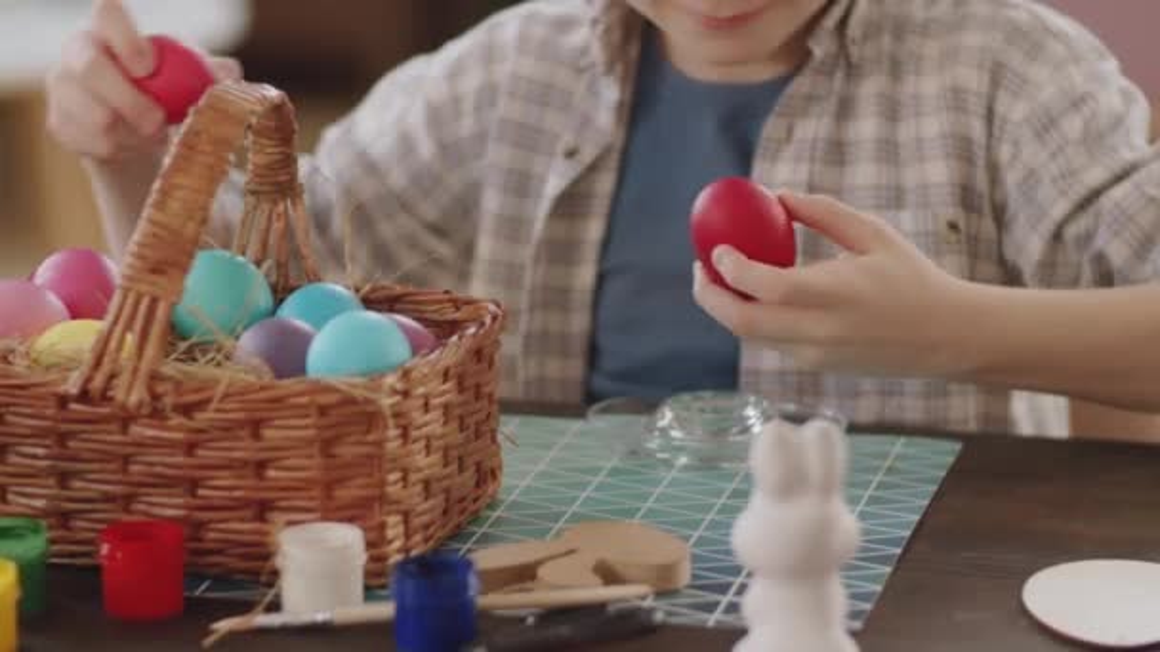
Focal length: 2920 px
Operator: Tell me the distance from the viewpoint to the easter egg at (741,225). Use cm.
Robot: The easter egg at (741,225) sits about 133.1 cm away.
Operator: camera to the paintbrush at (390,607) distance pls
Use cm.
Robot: It's roughly 122.4 cm from the lens.
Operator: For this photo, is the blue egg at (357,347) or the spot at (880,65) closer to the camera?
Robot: The blue egg at (357,347) is closer.
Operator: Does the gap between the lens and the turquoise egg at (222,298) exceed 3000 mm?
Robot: no
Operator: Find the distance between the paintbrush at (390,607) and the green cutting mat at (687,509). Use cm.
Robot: Around 20.3 cm, point to point.
